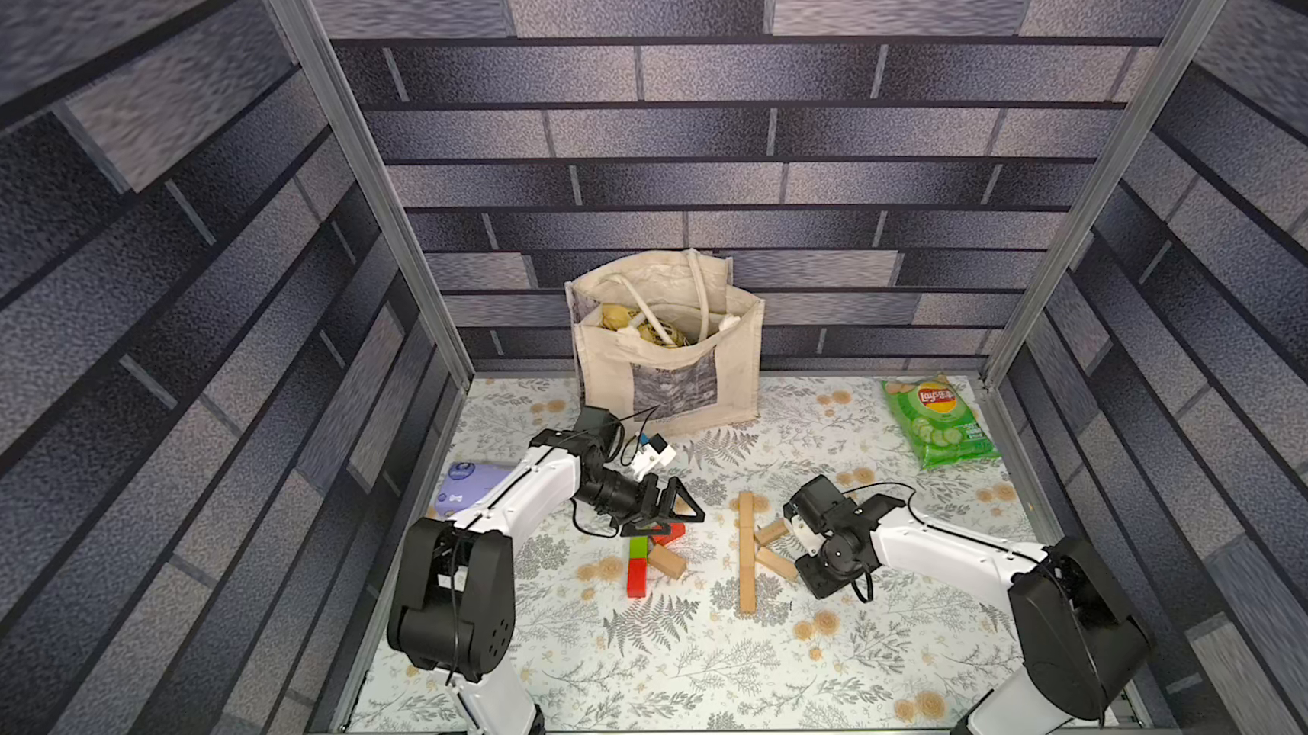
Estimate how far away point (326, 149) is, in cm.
82.2
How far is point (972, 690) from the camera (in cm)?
82.2
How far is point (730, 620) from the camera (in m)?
0.891
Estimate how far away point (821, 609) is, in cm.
90.2
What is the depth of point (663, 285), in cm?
108.8
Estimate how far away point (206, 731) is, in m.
0.620
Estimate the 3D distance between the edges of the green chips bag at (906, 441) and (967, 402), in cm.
15.1
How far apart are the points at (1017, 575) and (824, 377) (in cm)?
79.0
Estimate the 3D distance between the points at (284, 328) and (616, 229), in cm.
53.5
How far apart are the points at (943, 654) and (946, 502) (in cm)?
28.5
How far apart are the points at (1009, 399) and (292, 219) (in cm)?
134.3
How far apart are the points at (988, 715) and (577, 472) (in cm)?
54.5
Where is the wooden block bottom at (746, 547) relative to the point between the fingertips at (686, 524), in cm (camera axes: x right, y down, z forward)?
10.2, 6.0, 12.0
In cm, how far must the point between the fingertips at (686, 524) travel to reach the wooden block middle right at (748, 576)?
16.7
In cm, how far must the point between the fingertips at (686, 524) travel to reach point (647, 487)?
10.8
